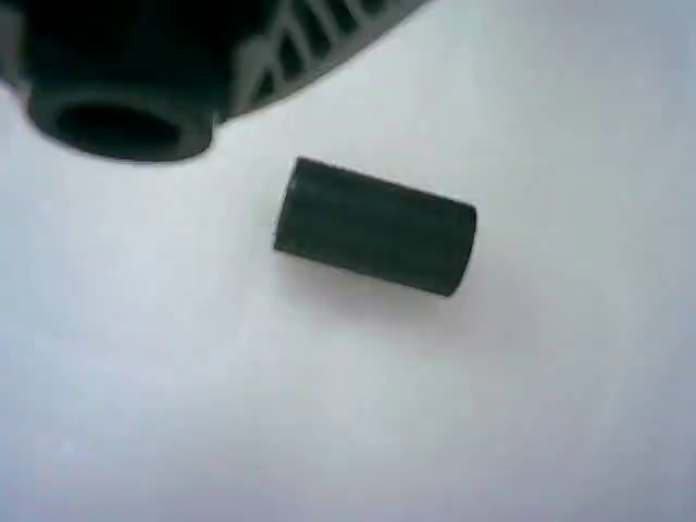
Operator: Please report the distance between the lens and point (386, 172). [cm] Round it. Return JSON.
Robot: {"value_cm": 21}
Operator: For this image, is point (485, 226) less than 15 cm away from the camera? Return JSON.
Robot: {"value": false}
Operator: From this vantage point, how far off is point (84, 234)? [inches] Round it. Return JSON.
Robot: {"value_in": 8}
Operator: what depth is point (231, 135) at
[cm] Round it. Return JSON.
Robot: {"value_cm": 21}
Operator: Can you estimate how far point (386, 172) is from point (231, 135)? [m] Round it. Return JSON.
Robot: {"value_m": 0.07}
